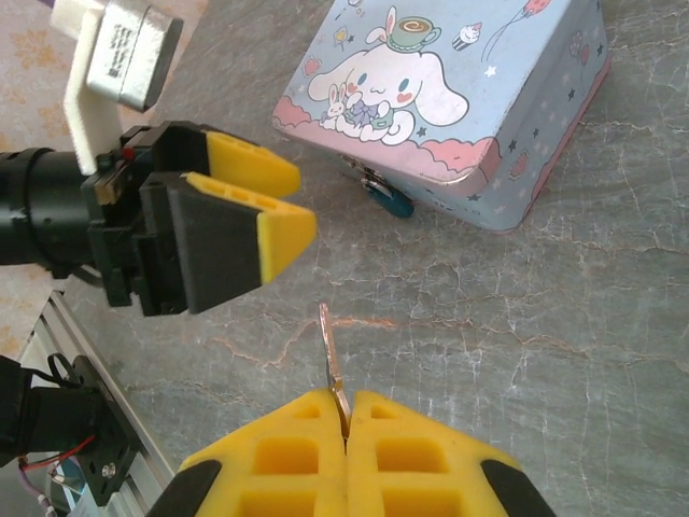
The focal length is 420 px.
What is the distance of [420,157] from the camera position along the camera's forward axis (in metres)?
0.208

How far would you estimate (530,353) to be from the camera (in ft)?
0.717

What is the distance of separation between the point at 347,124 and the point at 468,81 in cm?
7.5

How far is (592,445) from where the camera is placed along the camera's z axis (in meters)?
0.190

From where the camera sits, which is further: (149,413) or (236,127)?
(236,127)

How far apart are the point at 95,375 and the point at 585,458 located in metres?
0.504

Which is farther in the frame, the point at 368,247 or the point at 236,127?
the point at 236,127

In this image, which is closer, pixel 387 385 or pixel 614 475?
pixel 614 475

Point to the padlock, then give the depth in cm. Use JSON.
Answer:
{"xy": [388, 199], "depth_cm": 27.5}

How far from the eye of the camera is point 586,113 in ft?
0.792

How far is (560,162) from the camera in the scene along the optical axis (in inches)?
9.50

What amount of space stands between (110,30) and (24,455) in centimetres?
42.5

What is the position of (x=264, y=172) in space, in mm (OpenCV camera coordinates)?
(-53, -52, 266)

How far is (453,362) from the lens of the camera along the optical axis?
0.241 meters

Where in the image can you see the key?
(332, 361)

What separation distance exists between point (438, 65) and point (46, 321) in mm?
700

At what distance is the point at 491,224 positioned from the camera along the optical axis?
238mm

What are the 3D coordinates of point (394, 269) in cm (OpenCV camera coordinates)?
(3.1, 1.0, 28.7)

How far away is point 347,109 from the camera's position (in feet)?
0.834
